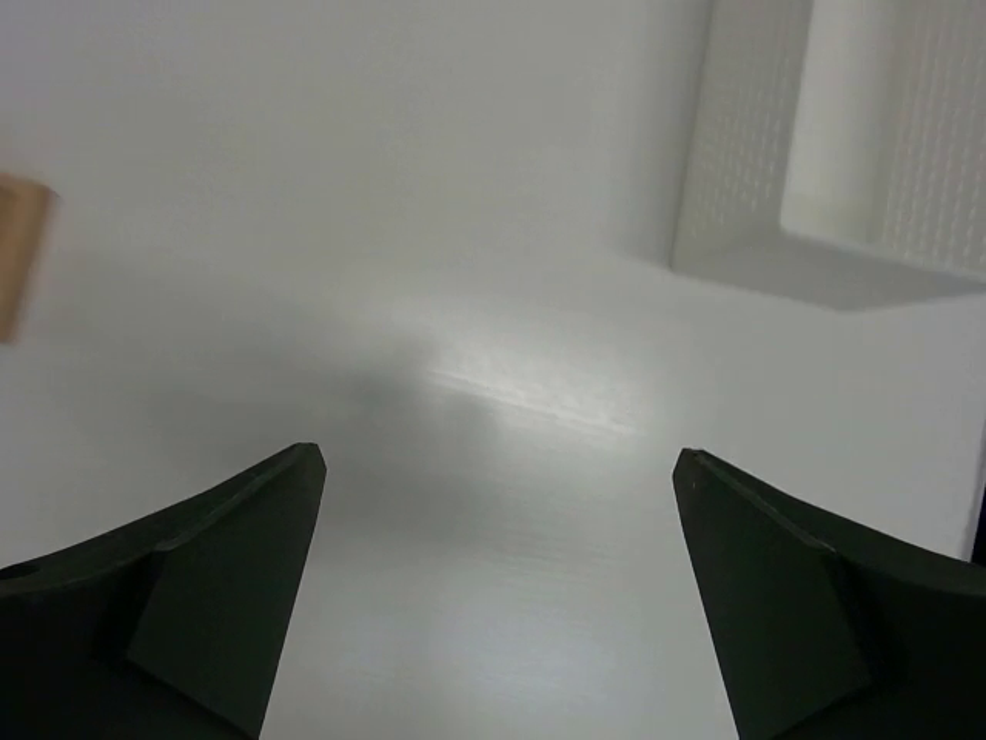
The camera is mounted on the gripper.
### Locate the tray with one point.
(841, 154)

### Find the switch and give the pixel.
I can't spot any switch.

